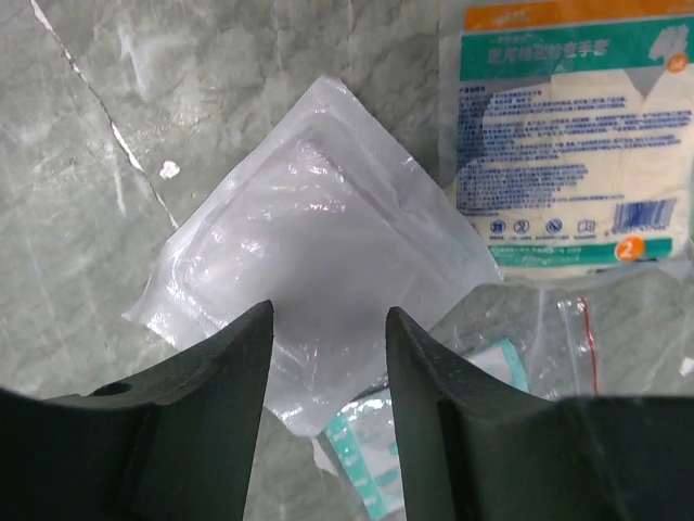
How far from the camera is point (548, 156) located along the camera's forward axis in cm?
14.5

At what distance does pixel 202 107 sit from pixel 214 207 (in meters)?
0.034

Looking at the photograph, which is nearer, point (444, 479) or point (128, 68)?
point (444, 479)

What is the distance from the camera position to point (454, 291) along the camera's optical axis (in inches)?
6.82

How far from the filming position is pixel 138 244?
15.3 centimetres

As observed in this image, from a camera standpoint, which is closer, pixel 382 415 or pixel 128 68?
pixel 128 68

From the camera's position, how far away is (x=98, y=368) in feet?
0.545

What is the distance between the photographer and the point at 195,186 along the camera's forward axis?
14.9cm

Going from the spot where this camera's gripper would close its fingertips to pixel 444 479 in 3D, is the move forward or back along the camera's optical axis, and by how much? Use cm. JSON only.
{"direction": "back", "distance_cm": 8.5}

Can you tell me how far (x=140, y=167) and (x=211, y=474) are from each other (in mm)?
106

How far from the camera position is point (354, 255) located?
164 mm

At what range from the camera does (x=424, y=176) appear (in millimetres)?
157

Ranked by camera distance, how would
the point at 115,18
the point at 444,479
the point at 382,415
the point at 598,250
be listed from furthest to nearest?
the point at 382,415 → the point at 598,250 → the point at 115,18 → the point at 444,479

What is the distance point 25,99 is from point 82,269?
2.30 inches

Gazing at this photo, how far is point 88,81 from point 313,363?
12.8cm

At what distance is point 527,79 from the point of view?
13.8 centimetres

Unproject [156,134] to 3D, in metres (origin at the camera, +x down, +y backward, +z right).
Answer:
(-0.044, -0.142, -0.064)

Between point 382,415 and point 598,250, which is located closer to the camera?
point 598,250

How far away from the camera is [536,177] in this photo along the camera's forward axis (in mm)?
148

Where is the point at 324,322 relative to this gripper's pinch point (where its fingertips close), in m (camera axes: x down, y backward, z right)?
(0.006, -0.022, -0.002)

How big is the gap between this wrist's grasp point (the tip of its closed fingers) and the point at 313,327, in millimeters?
24

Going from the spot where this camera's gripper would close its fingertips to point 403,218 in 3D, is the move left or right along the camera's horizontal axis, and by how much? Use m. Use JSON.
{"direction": "right", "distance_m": 0.028}

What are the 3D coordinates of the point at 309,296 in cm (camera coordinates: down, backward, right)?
(1.3, -16.7, -1.4)

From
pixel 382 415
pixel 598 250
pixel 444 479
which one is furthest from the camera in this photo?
pixel 382 415

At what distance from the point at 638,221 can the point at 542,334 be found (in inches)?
2.36

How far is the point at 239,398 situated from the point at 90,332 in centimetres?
9.1

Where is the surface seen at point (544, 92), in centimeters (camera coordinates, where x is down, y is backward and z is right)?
(-5.6, -13.9, 6.6)
